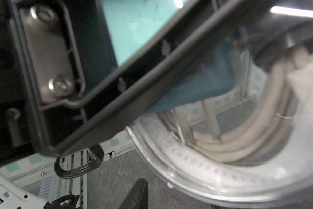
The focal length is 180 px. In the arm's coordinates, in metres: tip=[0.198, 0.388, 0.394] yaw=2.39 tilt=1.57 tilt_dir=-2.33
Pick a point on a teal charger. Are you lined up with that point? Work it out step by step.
Teal charger: at (139, 17)
Spot straight below the gripper: (182, 192)
Error right in the picture ≈ -0.007 m
Error up in the picture ≈ -0.005 m, after correcting for the viewing angle (in raw pixels, the point is above the landing spot)
Picture right, in the arm's axes = (cos(yaw), sin(yaw)) = (cos(2.39), sin(2.39)) = (-0.731, 0.683)
Picture up, in the arm's axes = (-sin(yaw), cos(yaw)) = (-0.683, -0.731)
Move = error right · picture right + error up · picture up = -0.007 · (-0.731, 0.683) + (-0.005) · (-0.683, -0.731) = (0.009, -0.001) m
New position = tip + move = (0.198, 0.388) + (0.009, -0.001) = (0.207, 0.387) m
Length of the move = √(0.009² + (-0.001)²) = 0.009 m
Lined up (within 0.02 m)? 0.009 < 0.02, so yes
